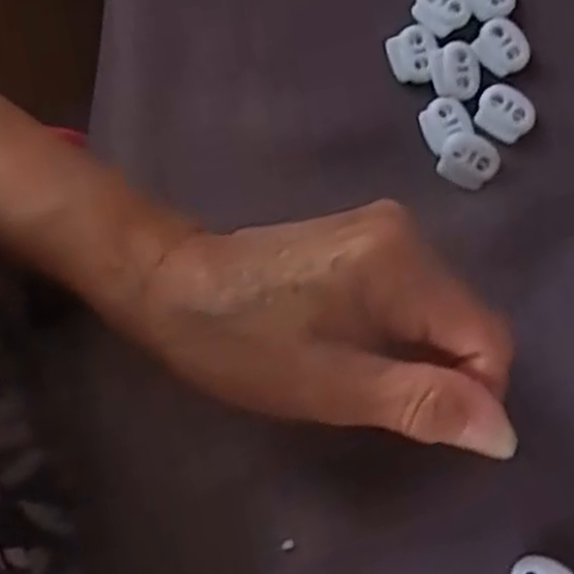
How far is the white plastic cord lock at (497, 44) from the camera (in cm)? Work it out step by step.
Endpoints: (486, 22), (517, 74)
True span ≈ 2.4 cm
Apparent span = √((517 − 486)² + (74 − 22)²) = 61 px
Focal length ≈ 820 px
Depth = focal length × true span / apparent span = 820 × 2.4 / 61 = 32.3 cm
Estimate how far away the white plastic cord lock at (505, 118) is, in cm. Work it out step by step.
Endpoints: (480, 95), (530, 132)
True span ≈ 2.4 cm
Apparent span = √((530 − 480)² + (132 − 95)²) = 62 px
Depth = focal length × true span / apparent span = 820 × 2.4 / 62 = 31.7 cm
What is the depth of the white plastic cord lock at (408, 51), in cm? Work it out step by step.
Endpoints: (412, 23), (412, 85)
True span ≈ 2.4 cm
Apparent span = 85 − 23 = 62 px
Depth = focal length × true span / apparent span = 820 × 2.4 / 62 = 31.7 cm
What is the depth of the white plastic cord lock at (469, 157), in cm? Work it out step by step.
Endpoints: (442, 145), (496, 175)
True span ≈ 2.3 cm
Apparent span = √((496 − 442)² + (175 − 145)²) = 62 px
Depth = focal length × true span / apparent span = 820 × 2.3 / 62 = 30.4 cm
